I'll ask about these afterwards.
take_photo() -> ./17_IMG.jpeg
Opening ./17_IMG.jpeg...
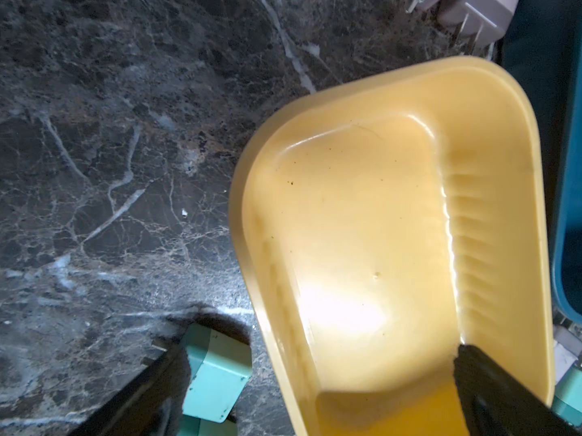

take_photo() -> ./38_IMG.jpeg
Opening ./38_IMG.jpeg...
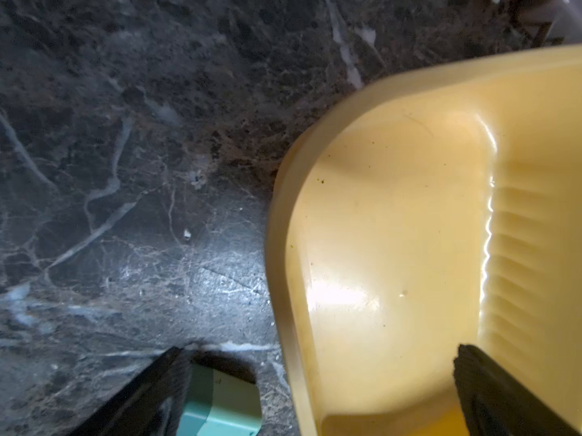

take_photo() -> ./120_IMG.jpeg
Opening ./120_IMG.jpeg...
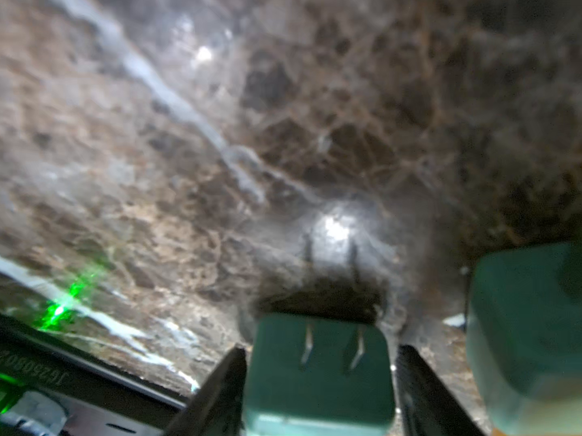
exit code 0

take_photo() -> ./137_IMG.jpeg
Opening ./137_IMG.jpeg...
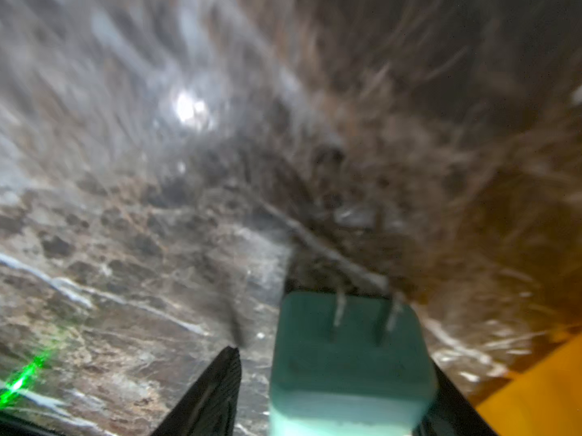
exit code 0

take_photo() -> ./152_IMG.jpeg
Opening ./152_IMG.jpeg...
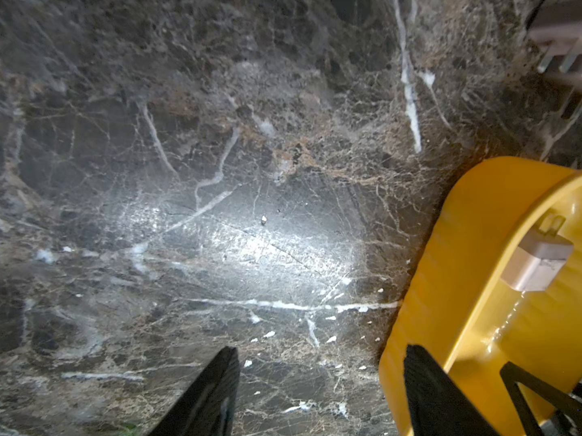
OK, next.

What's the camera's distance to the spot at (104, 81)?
I'd estimate 0.129m.
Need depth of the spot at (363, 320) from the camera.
It's roughly 0.227m from the lens.
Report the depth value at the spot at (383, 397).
0.282m, roughly.
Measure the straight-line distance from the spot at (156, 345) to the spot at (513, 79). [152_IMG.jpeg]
0.289m
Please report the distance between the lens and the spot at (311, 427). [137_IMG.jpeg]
I'd estimate 0.072m.
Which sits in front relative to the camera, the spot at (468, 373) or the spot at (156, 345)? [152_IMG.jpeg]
That's the spot at (156, 345).
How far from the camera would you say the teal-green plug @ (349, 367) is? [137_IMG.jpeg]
I'd say 0.069m.
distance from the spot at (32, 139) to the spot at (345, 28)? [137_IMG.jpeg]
roughly 0.072m
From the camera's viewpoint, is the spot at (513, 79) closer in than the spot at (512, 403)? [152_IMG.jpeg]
yes
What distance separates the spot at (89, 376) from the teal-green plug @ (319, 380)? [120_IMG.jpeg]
Straight line: 0.116m.
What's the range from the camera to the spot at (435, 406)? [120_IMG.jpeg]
It's 0.065m away.
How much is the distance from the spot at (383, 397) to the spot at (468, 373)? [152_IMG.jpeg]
roughly 0.089m
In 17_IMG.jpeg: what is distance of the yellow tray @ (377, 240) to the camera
It's 0.196m away.
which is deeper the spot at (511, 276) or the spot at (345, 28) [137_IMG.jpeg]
That would be the spot at (511, 276).
